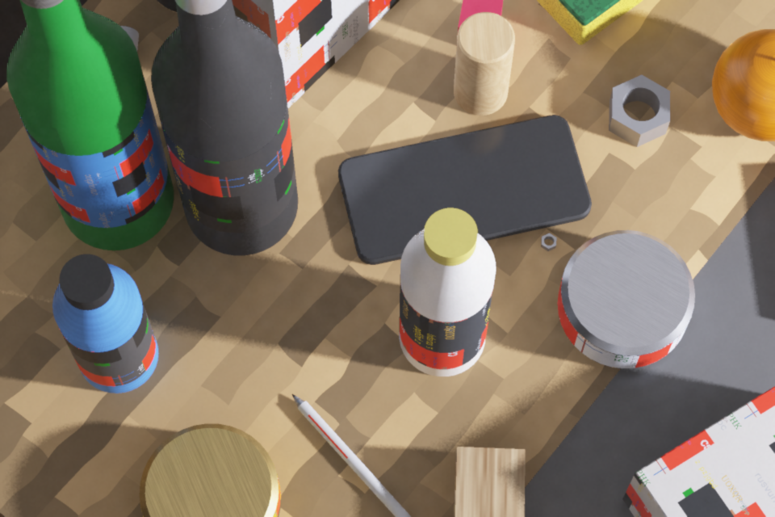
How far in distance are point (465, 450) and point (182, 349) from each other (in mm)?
198

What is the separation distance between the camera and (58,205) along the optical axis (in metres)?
1.198

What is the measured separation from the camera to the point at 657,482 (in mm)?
1099

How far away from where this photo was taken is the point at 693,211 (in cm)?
123.3

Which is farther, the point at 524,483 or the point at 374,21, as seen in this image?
the point at 374,21

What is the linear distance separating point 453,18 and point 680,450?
35.7 cm

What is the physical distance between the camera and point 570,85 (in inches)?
49.89

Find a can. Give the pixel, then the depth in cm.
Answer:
[626,299], 117.3 cm

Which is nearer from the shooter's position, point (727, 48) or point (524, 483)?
point (524, 483)

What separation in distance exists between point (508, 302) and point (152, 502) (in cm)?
26.6

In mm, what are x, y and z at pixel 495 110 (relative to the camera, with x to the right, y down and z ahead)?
(73, -100, 1256)

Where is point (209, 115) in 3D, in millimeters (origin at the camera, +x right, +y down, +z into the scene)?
(-100, -80, 1038)

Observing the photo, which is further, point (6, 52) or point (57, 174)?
point (6, 52)

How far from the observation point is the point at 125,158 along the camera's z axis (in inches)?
43.59

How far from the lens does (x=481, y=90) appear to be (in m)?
1.222

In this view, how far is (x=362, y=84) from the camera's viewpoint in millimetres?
1268

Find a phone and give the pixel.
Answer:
[468, 178]

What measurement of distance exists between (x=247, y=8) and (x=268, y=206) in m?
0.125

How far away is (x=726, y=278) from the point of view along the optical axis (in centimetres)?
121.7
